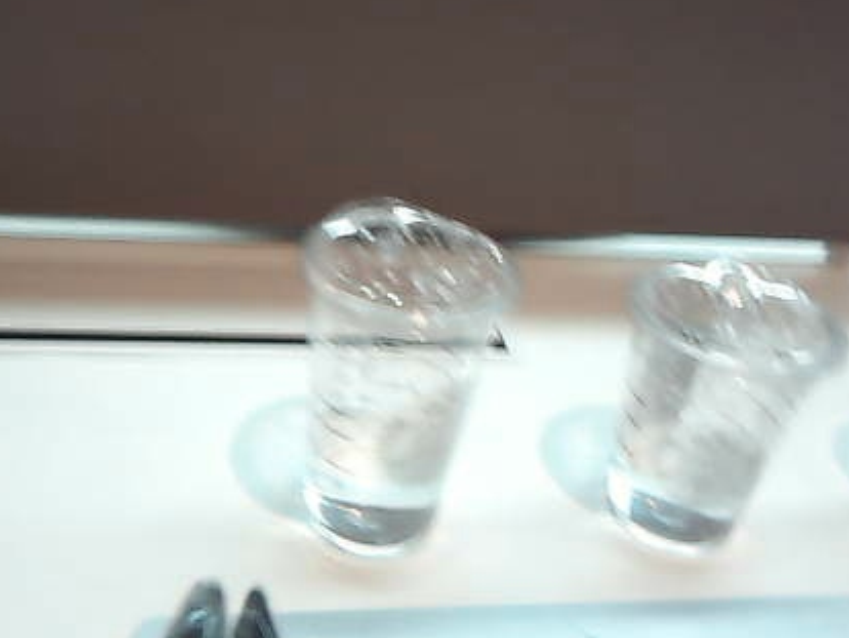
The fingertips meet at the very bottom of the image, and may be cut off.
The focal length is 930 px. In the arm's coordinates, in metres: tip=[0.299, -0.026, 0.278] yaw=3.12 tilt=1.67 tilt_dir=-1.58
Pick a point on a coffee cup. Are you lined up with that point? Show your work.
Coffee cup: at (398, 368)
Spot straight below the gripper: below the image
Gap right in the image ≈ 0.045 m
Gap up in the image ≈ 0.263 m
Image right, in the arm's axes = (cos(yaw), sin(yaw)) = (cos(3.12), sin(3.12)) = (-1.000, 0.022)
Image up, in the arm's axes = (-sin(yaw), cos(yaw)) = (-0.022, -1.000)
Move = gap right × image right + gap up × image up = 0.045 × (-1.000, 0.022) + 0.263 × (-0.022, -1.000) = (-0.051, -0.262) m
Target = tip + move = (0.299, -0.026) + (-0.051, -0.262) = (0.248, -0.288) m
Distance to move = √((-0.051)² + (-0.262)²) = 0.267 m
Lined up (within 0.02 m)? 0.267 ≥ 0.02, so no
